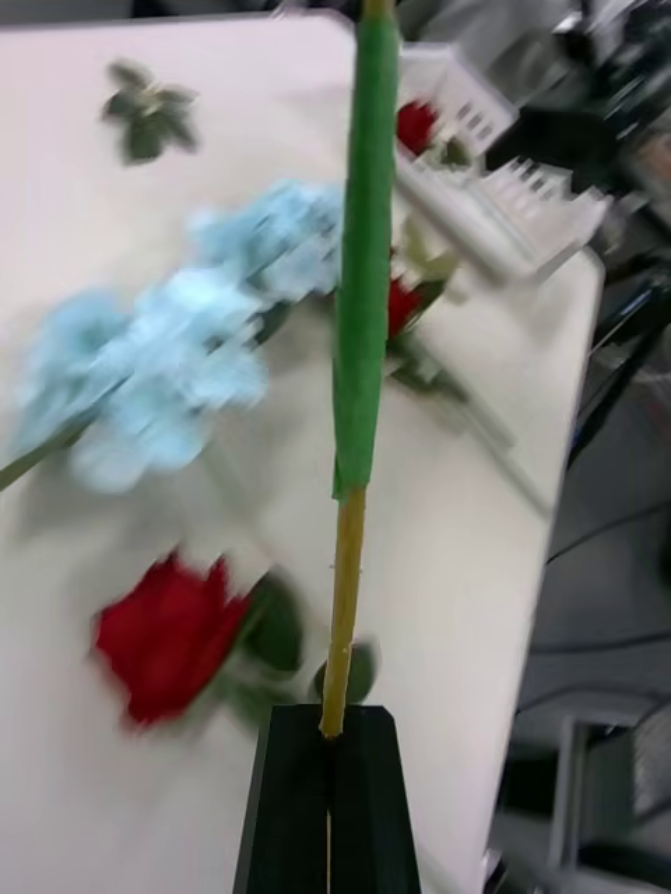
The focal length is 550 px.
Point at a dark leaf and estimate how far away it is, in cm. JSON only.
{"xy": [273, 629], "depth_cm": 33.1}
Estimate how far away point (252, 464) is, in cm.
41.3
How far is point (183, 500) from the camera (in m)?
0.369
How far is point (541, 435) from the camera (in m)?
0.651
